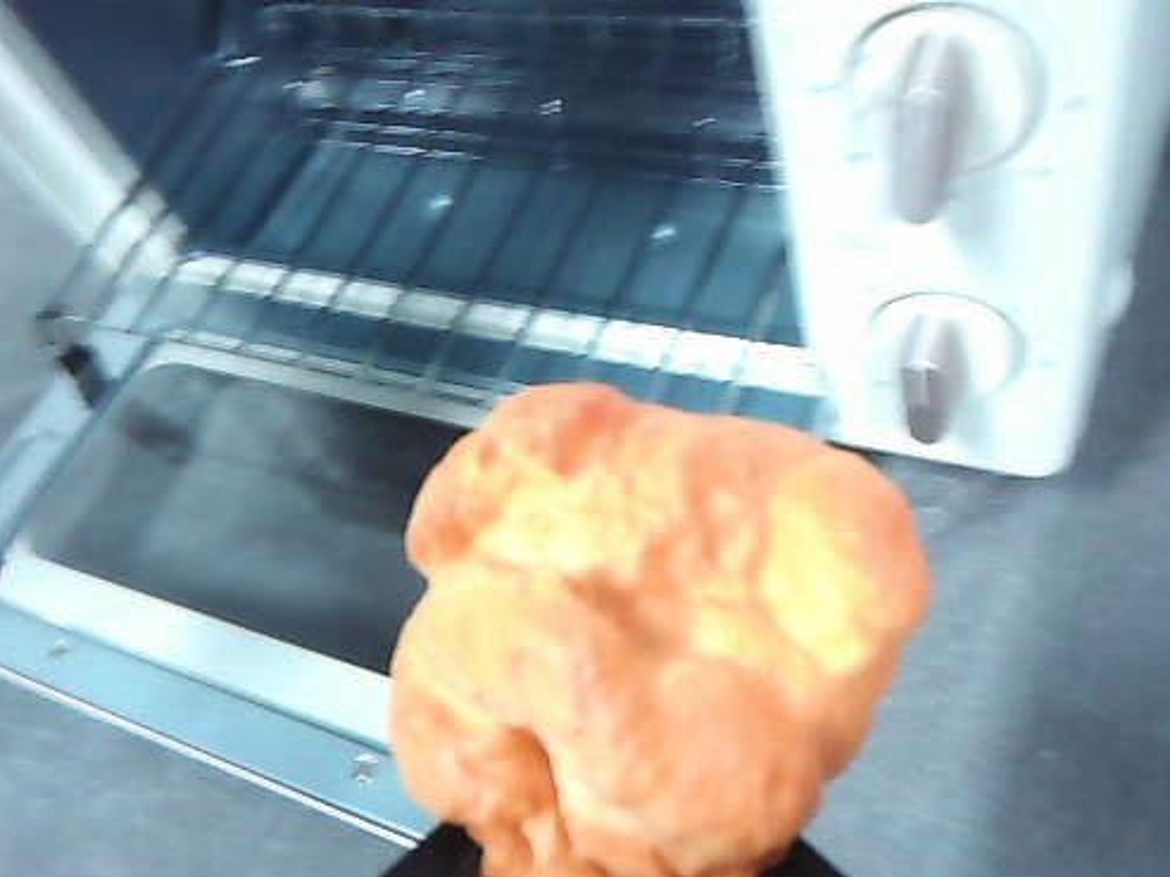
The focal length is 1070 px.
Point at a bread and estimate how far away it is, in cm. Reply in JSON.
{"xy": [664, 619], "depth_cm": 9.3}
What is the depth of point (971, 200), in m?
0.230
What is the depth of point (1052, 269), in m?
0.239
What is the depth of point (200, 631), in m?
0.388
